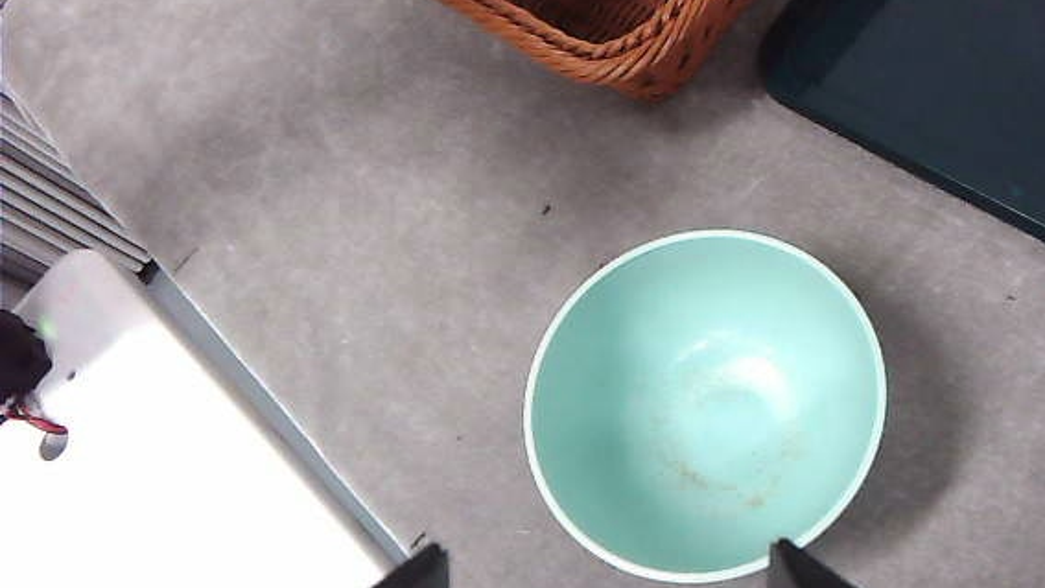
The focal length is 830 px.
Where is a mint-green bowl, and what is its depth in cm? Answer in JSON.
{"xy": [706, 391], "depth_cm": 32.6}
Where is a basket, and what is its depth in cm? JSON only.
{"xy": [636, 41], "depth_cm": 31.8}
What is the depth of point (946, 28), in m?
0.341
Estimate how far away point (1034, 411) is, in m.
0.287
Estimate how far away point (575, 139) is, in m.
0.392
